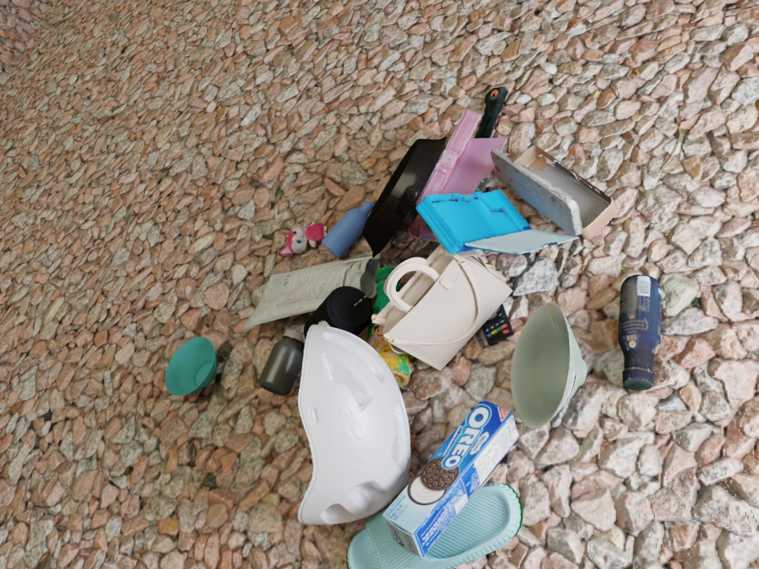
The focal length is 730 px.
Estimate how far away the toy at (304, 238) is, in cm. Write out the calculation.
Edge pixels: (280, 249), (324, 236)
Physical span: about 9.3 cm
Apparent span = sqrt((324 - 280)^2 + (249 - 236)^2) = 46 px
Depth = focal length * physical span / apparent span = 730 * 9.3 / 46 = 147.6 cm
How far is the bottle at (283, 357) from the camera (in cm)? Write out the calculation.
Edge pixels: (300, 329), (271, 393)
Physical span: about 12.3 cm
Apparent span = sqrt((300 - 271)^2 + (393 - 329)^2) = 70 px
Depth = focal length * physical span / apparent span = 730 * 12.3 / 70 = 128.3 cm
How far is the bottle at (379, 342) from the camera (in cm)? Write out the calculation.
Edge pixels: (379, 268), (404, 387)
Physical span: about 20.3 cm
Apparent span = sqrt((404 - 379)^2 + (387 - 268)^2) = 122 px
Depth = focal length * physical span / apparent span = 730 * 20.3 / 122 = 121.5 cm
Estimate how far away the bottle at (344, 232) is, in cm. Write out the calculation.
Edge pixels: (372, 202), (329, 250)
Physical span: about 12.3 cm
Apparent span = sqrt((372 - 329)^2 + (250 - 202)^2) = 64 px
Depth = focal length * physical span / apparent span = 730 * 12.3 / 64 = 140.3 cm
